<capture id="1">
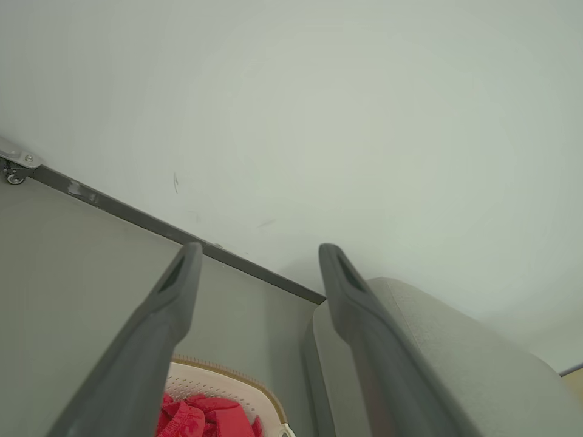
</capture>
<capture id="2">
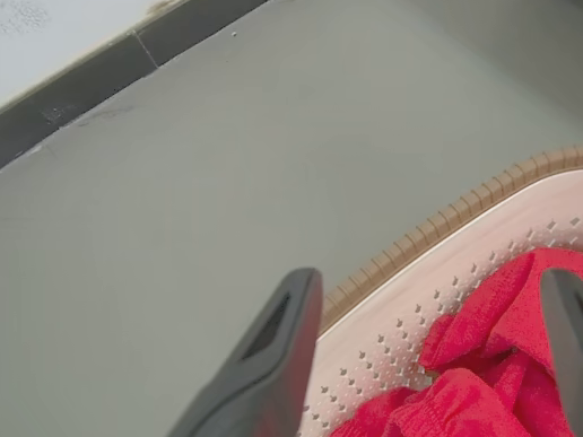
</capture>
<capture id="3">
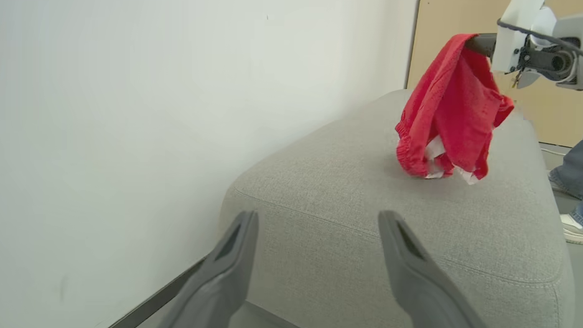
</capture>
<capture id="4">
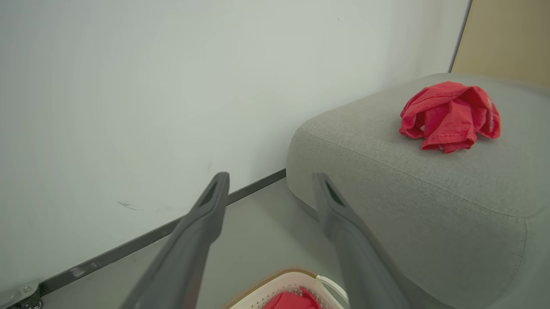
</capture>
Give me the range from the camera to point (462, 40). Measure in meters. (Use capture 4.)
1.353 m
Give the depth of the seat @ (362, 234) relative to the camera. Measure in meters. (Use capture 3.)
0.416 m
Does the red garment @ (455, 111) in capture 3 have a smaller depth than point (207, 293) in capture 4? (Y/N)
Y
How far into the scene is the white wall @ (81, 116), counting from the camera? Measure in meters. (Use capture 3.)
0.534 m
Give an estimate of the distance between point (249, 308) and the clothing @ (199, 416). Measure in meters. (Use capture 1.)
0.420 m
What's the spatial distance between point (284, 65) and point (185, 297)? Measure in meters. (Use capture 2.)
0.257 m
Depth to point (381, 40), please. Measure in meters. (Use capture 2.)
0.563 m
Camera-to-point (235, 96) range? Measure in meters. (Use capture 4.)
0.688 m
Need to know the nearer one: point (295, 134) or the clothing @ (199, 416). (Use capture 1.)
The clothing @ (199, 416)
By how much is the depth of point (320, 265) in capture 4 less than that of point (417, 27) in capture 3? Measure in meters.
1.112 m
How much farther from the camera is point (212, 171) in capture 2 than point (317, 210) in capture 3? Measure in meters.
0.074 m
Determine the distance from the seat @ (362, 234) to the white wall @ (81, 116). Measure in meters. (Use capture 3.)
0.493 m
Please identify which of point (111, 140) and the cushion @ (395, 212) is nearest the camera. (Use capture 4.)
The cushion @ (395, 212)
